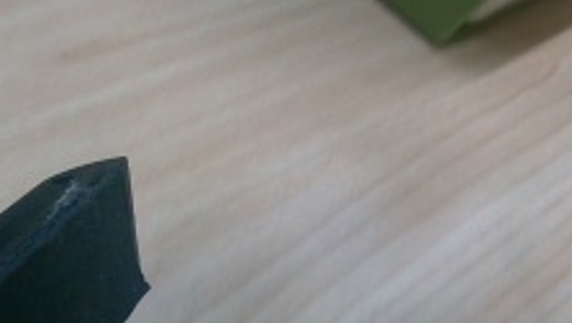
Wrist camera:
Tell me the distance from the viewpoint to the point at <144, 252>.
5.9 in

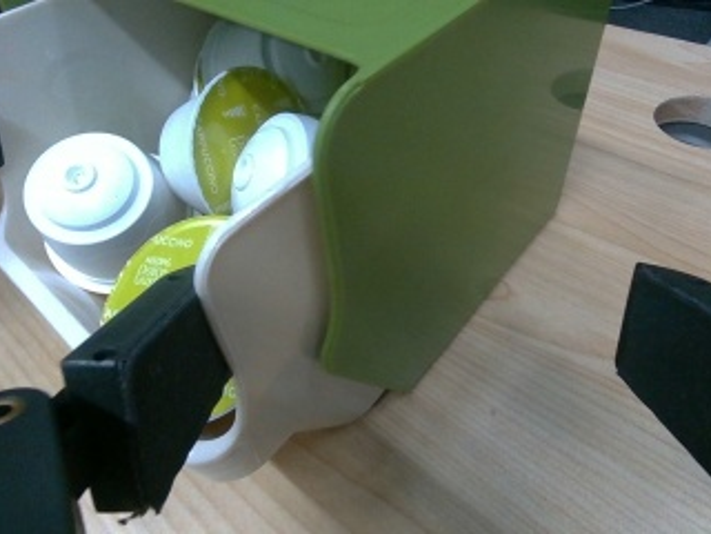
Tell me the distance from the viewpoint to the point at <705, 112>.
10.8 in

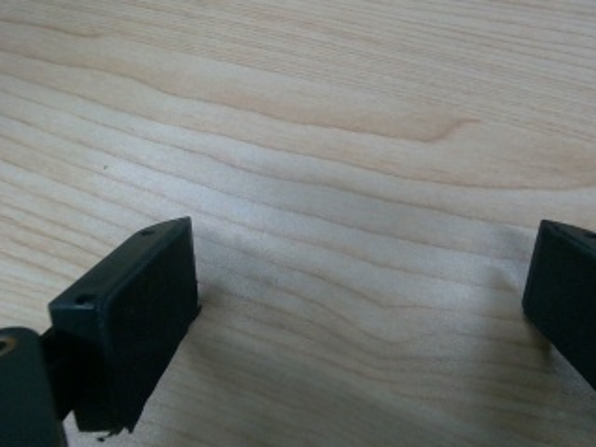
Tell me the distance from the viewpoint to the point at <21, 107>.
5.4 in

